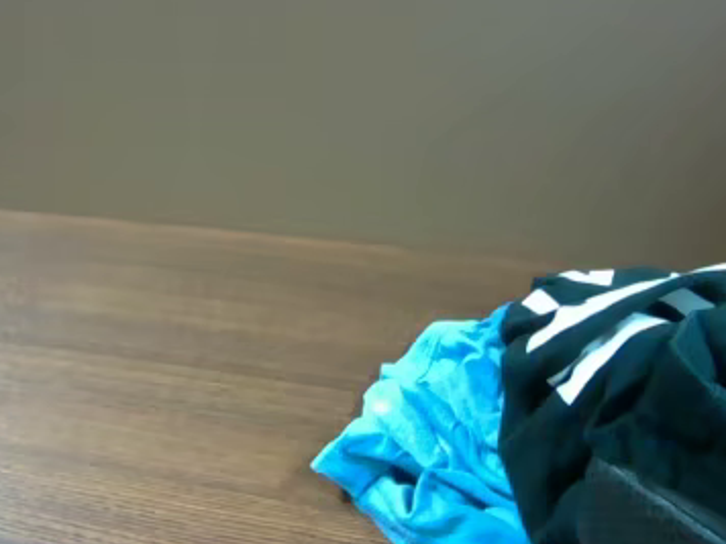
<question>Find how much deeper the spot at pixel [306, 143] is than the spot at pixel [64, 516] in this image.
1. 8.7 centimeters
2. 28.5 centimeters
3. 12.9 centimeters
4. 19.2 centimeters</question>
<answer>2. 28.5 centimeters</answer>
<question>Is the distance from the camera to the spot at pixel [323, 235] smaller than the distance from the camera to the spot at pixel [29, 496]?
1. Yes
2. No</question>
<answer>2. No</answer>
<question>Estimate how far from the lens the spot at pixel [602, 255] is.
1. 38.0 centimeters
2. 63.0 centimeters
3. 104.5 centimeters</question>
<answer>2. 63.0 centimeters</answer>
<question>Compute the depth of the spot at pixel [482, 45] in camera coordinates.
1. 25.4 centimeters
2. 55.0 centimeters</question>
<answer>2. 55.0 centimeters</answer>
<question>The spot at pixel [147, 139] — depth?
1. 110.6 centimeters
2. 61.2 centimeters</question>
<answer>2. 61.2 centimeters</answer>
